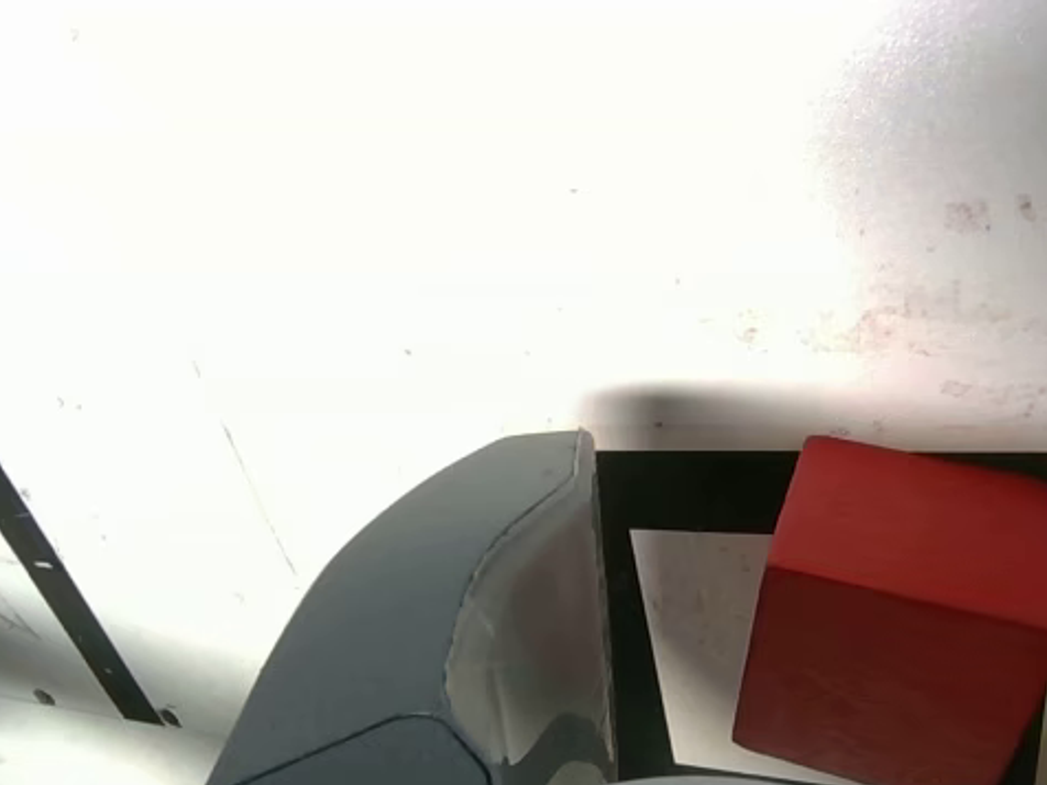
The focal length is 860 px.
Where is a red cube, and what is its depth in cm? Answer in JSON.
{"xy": [907, 640], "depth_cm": 11.7}
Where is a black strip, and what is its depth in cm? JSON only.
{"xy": [42, 572], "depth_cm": 26.8}
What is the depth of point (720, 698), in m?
0.20
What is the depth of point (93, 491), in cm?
23.5
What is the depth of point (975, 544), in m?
0.12
